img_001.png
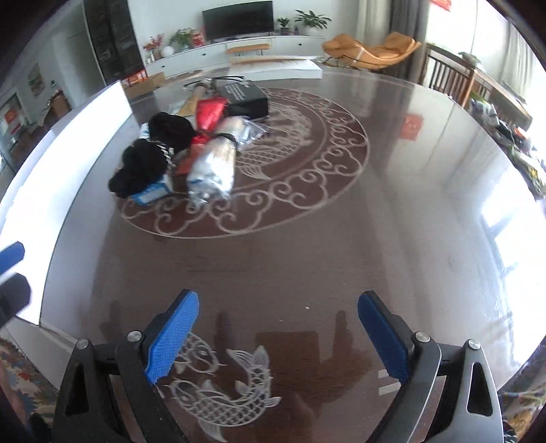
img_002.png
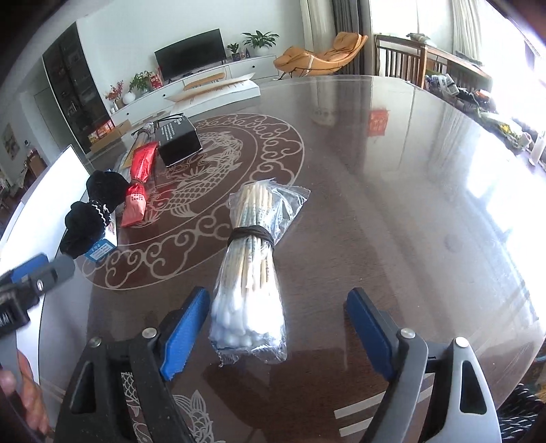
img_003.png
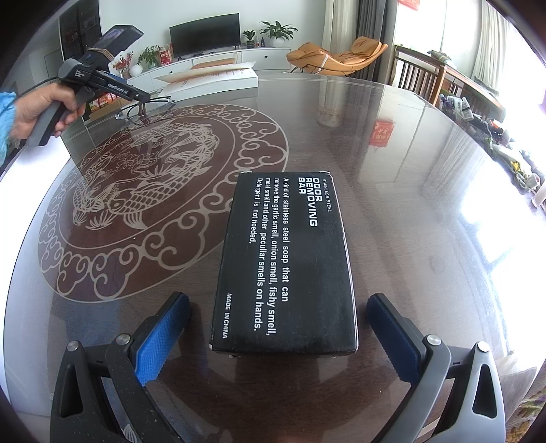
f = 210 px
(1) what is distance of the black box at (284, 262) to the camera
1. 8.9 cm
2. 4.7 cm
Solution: 1
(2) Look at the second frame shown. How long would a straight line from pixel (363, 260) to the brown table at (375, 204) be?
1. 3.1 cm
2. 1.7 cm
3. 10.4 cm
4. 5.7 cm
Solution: 4
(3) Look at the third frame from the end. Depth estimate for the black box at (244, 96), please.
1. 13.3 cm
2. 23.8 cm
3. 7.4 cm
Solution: 2
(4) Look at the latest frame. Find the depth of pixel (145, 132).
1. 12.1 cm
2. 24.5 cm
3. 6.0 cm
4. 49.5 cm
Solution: 2
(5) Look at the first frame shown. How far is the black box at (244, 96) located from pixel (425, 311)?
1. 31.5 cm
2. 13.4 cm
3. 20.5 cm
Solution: 1
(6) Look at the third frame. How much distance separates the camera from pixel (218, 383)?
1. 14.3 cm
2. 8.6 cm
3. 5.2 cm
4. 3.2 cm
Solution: 2
